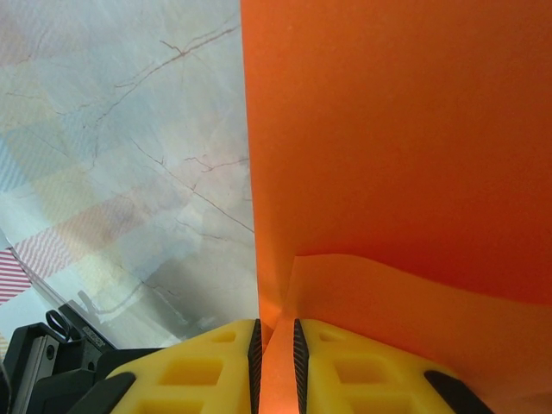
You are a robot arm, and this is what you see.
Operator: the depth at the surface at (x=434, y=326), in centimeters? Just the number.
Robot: 6.3
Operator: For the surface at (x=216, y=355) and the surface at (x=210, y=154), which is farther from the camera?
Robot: surface at (x=210, y=154)
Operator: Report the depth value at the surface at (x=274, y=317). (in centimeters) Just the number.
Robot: 9.8
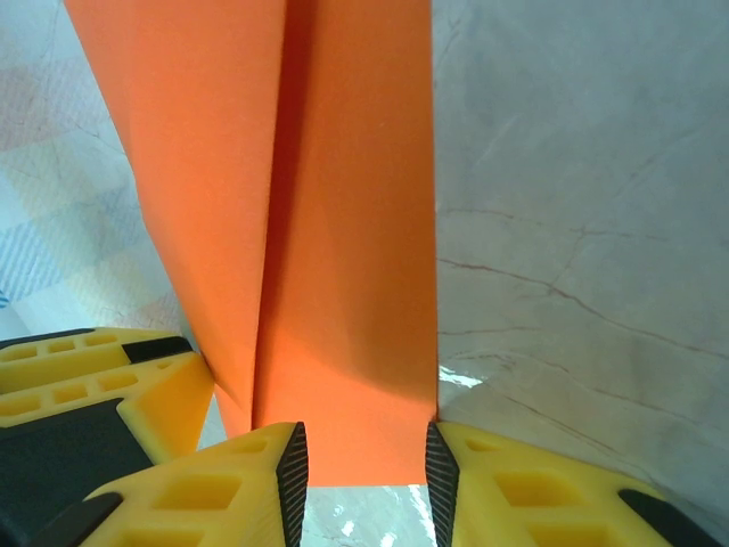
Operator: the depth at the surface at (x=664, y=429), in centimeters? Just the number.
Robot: 5.9
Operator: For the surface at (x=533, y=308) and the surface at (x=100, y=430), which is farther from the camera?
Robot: surface at (x=100, y=430)
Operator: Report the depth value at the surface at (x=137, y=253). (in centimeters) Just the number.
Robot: 15.6
